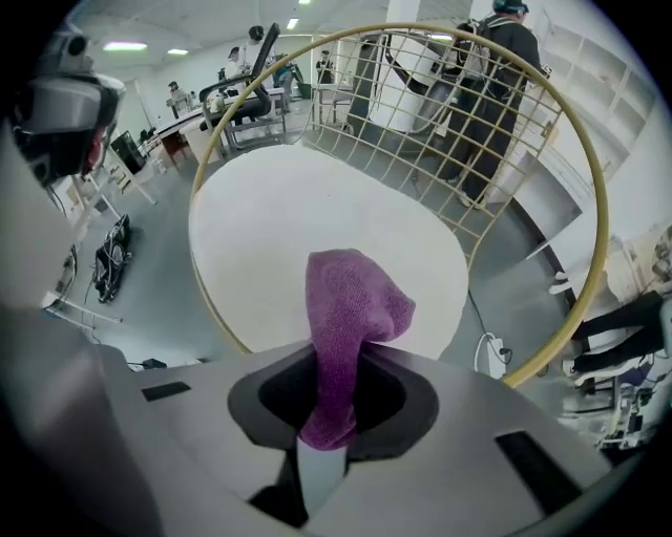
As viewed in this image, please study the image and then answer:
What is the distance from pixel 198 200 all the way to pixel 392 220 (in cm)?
28.8

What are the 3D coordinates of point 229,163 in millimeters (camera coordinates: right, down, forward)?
(-193, -181, 224)

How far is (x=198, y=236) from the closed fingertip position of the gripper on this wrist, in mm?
202

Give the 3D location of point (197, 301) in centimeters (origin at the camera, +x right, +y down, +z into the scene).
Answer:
(-65.0, 17.4, 59.2)

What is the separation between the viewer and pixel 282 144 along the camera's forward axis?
1.287 m

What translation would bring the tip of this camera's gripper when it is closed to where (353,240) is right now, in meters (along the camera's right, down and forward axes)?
(0.027, -0.084, 0.099)

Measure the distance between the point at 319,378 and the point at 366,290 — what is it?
62mm

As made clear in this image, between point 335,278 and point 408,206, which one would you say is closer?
point 335,278

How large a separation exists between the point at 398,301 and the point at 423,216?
7.00 inches

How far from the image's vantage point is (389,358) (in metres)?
0.071

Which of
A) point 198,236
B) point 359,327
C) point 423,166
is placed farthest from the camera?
point 423,166

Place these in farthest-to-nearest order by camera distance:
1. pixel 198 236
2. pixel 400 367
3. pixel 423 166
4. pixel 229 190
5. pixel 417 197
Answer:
pixel 423 166 > pixel 417 197 > pixel 229 190 > pixel 198 236 > pixel 400 367

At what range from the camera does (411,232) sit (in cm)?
21.0

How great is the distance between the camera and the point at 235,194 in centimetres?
20.6

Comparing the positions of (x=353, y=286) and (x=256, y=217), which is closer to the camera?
(x=353, y=286)

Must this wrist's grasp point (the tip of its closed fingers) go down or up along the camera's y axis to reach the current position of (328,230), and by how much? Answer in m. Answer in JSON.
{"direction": "up", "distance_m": 0.099}

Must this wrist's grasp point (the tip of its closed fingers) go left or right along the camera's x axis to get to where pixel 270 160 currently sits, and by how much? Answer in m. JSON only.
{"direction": "left", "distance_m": 0.114}

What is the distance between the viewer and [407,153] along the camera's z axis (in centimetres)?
120.7

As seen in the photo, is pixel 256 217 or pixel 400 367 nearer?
pixel 400 367

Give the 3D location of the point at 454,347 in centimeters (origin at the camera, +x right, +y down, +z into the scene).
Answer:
(51.1, 36.8, 56.5)

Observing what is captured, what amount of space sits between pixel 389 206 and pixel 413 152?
1.484 m

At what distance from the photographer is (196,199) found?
0.183m

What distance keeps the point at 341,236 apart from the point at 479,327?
0.862m

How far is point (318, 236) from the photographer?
0.203 metres

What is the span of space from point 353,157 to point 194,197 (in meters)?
1.321

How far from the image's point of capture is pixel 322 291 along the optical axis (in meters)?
0.100

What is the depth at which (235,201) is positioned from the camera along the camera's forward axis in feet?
0.659
